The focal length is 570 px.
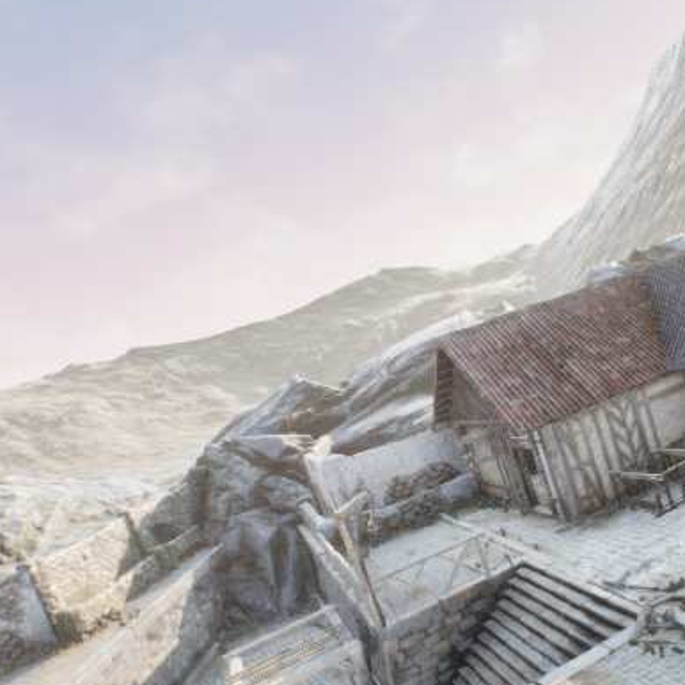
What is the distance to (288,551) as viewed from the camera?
25061 millimetres

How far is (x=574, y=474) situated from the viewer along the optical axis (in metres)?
14.5

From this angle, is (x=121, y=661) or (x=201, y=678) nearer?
(x=121, y=661)

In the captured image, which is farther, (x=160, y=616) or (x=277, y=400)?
(x=277, y=400)

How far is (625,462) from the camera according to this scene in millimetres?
14937

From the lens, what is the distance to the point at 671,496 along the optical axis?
13.6m

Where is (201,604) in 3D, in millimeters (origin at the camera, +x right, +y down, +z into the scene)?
(-5896, 11105, 23381)

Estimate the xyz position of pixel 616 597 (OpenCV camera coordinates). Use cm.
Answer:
(541, 502, 1004)

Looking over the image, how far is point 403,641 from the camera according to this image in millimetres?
12535

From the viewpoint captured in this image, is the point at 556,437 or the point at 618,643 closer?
the point at 618,643

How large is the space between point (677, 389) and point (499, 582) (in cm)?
790

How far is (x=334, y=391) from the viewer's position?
38188 millimetres

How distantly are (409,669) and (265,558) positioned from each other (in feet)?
45.1

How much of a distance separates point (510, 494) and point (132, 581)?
54.2 ft

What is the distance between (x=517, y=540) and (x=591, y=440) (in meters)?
3.46

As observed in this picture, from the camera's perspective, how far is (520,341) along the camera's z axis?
16957 mm

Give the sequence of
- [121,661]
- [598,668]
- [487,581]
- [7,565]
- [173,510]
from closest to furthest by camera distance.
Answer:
[598,668] < [487,581] < [121,661] < [7,565] < [173,510]

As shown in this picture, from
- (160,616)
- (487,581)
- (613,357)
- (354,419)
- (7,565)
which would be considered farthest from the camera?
(354,419)

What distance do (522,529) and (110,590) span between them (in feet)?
55.0

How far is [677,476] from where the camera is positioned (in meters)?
14.3

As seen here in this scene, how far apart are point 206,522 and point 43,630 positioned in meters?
9.99

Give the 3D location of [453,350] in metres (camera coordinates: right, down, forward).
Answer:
(3.37, 0.32, 16.89)

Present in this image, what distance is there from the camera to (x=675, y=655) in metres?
7.86
